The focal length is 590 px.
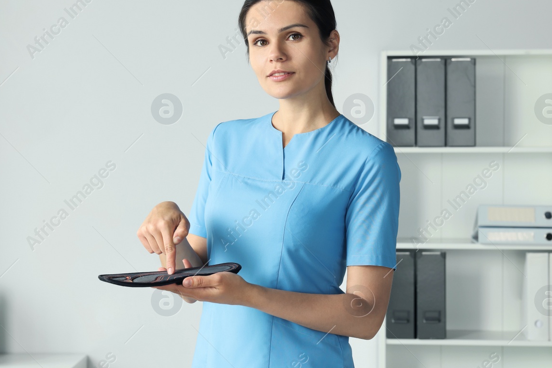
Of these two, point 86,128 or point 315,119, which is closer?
point 315,119

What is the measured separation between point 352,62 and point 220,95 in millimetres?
556

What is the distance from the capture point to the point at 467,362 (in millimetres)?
2370

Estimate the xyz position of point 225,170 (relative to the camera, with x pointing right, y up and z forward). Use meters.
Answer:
(-0.10, 0.03, 1.13)

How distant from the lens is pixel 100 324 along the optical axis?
7.91 feet

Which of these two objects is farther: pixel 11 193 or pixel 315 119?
pixel 11 193

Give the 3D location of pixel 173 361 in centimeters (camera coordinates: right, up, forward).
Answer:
(-43, -74, 241)

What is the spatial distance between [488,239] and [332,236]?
138cm

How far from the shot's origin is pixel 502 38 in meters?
2.43

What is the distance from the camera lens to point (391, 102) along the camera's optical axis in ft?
7.41

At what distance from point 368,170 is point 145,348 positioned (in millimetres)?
1713

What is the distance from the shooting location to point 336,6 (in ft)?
8.01

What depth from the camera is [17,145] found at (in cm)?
242

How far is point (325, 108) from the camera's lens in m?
1.11

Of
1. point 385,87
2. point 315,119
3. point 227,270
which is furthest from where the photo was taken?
point 385,87

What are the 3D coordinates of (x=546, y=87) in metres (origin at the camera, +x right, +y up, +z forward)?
(1.08, 0.39, 2.41)

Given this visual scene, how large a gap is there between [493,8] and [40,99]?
1.88m

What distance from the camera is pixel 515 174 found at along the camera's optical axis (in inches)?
94.6

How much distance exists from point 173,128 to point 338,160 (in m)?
1.50

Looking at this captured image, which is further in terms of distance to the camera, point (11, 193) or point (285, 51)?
point (11, 193)

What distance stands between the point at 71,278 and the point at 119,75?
33.8 inches

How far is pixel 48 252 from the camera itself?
95.1 inches

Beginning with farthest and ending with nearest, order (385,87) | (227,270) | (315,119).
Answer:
(385,87), (315,119), (227,270)
